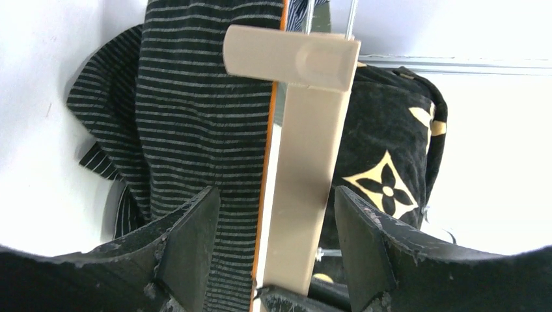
Question: Depth comparison between pixel column 338, row 89 and pixel column 235, row 220: which is farther?
Answer: pixel column 235, row 220

Question: I want to know how far pixel column 183, row 283 is from the striped underwear located at column 195, row 117. (in cm)
Answer: 8.3

Question: In this picture, how far from the camera is pixel column 141, row 279? (in cm)
Answer: 6.4

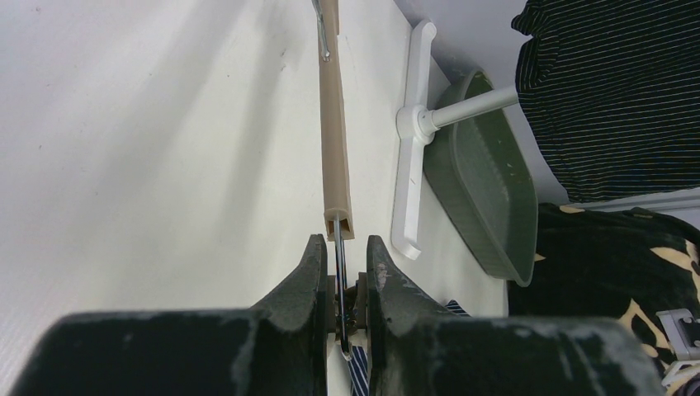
Question: Depth comparison between pixel column 486, row 24 and pixel column 172, row 128: which is farther?
Answer: pixel column 486, row 24

Question: I want to know how far pixel column 24, row 285 is from pixel column 172, row 128. (in cm)
Answer: 12.5

Question: In this picture, how far from the camera is pixel column 156, row 212? (in cm)
Answer: 23.8

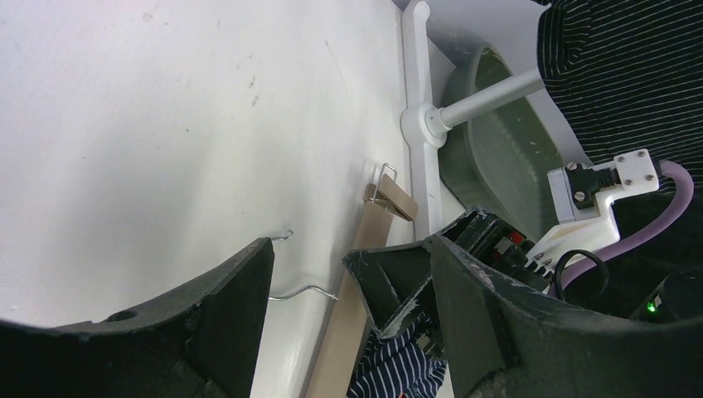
Question: Depth comparison between the white foot bar located at column 423, row 124 and the hook located at column 303, row 289: which is farther?
Answer: white foot bar

Question: I want to know how far pixel column 307, row 257 is from the white foot bar located at column 423, row 124. (in cm)
Answer: 21.2

Question: In this picture, how far from the camera is pixel column 35, row 50? (in cm)
Answer: 19.1

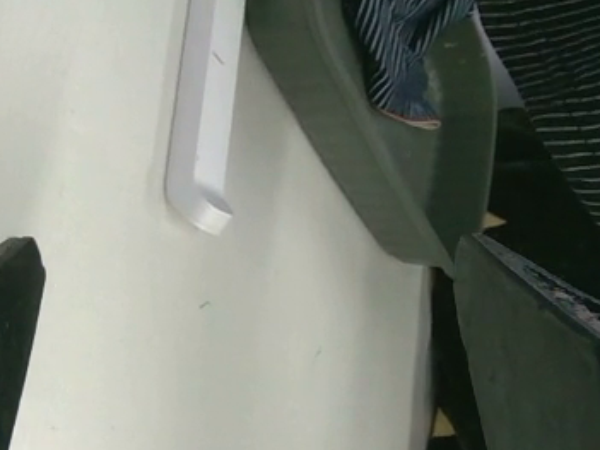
Question: Depth comparison between pixel column 229, row 226 and the green basin located at column 376, row 175: which is farther?
Answer: green basin located at column 376, row 175

Question: I want to know how far pixel column 229, row 226 is from the green basin located at column 376, row 175. (in cm)
Answer: 13.3

Question: In this picture, how far from the camera is pixel column 209, row 305? (in cm)
Answer: 42.5

